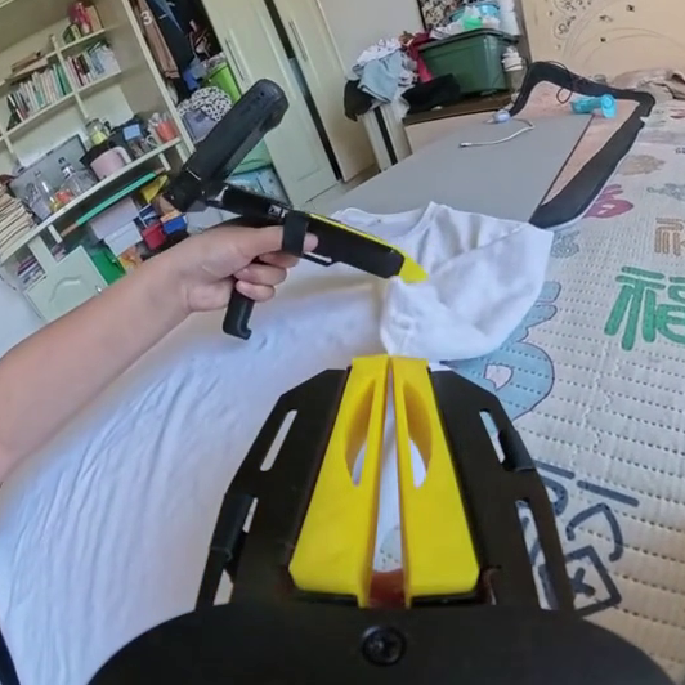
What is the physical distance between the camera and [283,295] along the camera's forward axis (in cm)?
48.4

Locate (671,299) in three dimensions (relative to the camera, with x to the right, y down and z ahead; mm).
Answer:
(278, -42, 228)

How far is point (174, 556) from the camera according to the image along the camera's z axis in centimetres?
22.2

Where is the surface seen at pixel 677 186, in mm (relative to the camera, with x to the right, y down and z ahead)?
(489, -247, 364)

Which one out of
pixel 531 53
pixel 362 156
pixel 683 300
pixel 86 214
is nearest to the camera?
pixel 683 300

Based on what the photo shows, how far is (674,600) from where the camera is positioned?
0.094 meters

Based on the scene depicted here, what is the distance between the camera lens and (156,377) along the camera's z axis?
448 millimetres

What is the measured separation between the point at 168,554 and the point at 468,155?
3.174 feet

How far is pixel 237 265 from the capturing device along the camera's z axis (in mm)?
307

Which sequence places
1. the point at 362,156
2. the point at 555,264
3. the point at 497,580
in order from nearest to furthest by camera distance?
1. the point at 497,580
2. the point at 555,264
3. the point at 362,156

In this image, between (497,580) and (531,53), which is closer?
(497,580)

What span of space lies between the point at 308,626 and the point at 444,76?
2.336m

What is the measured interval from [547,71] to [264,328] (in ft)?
5.386

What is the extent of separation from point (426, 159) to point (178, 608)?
1.056m

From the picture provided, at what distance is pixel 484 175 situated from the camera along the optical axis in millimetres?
631

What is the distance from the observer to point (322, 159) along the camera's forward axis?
9.158 feet

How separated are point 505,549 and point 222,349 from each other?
16.46 inches

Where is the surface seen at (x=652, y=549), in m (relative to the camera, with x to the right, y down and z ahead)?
(0.152, 0.101, 0.118)

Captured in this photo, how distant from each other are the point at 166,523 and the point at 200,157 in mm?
288

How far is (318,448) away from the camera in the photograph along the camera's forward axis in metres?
0.085

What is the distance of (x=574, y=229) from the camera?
371 mm

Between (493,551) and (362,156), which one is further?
(362,156)

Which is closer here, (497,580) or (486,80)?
(497,580)
